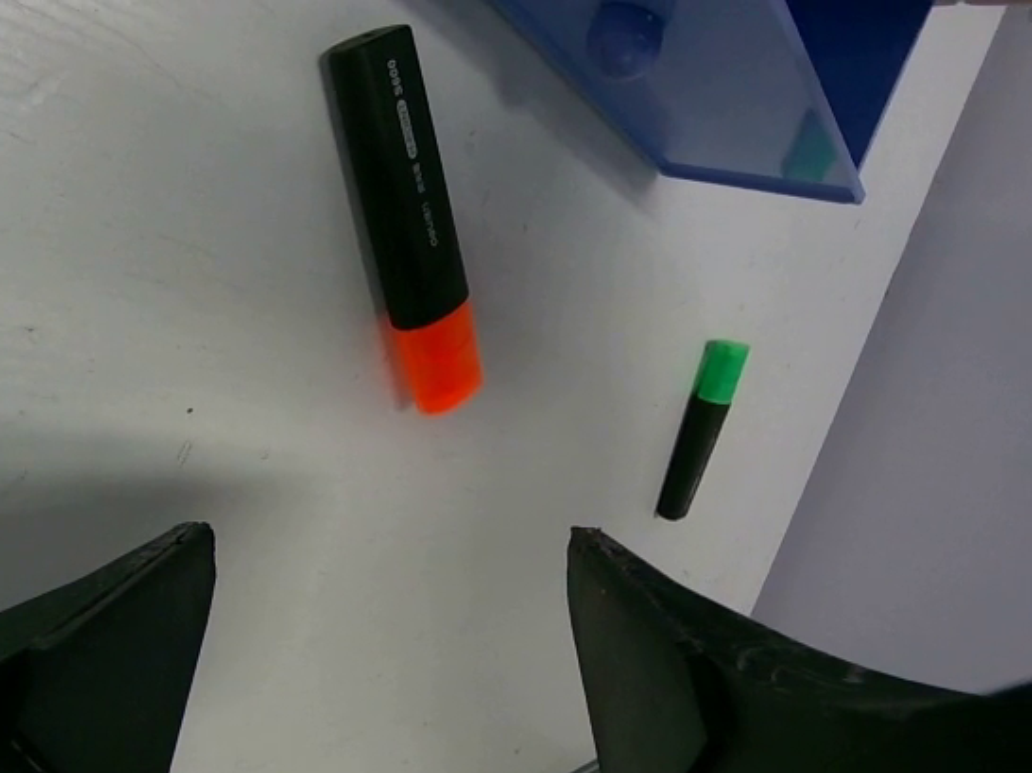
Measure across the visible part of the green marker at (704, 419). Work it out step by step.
Actual size ≈ 10.5 cm
Edge pixels: (674, 519), (729, 340)
Size in the image = sqrt((729 - 674)^2 + (519 - 340)^2) = 187 px
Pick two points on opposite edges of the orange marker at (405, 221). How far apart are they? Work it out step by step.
Actual size ≈ 2.4 cm
Edge pixels: (366, 231), (451, 211)
Size in the image = sqrt((451 - 366)^2 + (231 - 211)^2) = 87 px
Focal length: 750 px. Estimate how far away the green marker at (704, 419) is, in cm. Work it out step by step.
Distance from the camera = focal length * actual size / size in the image = 750 * 10.5 / 187 = 42.1 cm
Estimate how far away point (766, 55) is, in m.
0.18
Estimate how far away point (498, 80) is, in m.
0.22
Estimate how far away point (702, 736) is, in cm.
7.8
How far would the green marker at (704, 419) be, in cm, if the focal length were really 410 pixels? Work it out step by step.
Distance from the camera = focal length * actual size / size in the image = 410 * 10.5 / 187 = 23.0 cm
